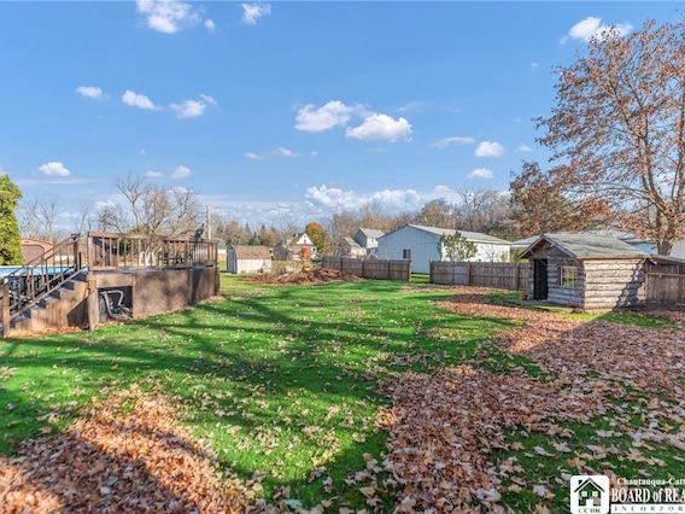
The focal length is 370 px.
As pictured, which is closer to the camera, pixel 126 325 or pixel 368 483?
pixel 368 483

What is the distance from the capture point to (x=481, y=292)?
59.0 feet

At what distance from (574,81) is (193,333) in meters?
17.8

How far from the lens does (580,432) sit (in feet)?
13.4

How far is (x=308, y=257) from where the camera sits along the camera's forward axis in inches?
1387

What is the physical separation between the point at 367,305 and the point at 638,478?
1022 centimetres

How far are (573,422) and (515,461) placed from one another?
1271 millimetres

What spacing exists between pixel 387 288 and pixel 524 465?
660 inches

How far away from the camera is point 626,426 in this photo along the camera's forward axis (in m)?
4.20

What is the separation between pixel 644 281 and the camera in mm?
11856

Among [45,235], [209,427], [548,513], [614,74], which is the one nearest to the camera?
[548,513]

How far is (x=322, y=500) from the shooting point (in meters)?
3.10

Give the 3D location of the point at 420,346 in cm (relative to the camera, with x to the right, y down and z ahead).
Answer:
(159, 184, 753)

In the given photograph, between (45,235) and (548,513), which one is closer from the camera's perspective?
(548,513)

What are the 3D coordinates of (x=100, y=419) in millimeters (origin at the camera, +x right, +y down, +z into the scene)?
(-2993, 2007, 4505)

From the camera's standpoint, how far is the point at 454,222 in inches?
2336

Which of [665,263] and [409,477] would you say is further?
[665,263]

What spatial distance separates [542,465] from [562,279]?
10775 mm

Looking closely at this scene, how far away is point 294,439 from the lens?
4018 millimetres

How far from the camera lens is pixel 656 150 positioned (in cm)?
1445

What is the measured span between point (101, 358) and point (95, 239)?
4.98 metres

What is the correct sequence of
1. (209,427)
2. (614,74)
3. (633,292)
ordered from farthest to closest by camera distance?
(614,74) → (633,292) → (209,427)

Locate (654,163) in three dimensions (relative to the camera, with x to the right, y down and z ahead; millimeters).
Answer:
(12396, -3717, 14704)
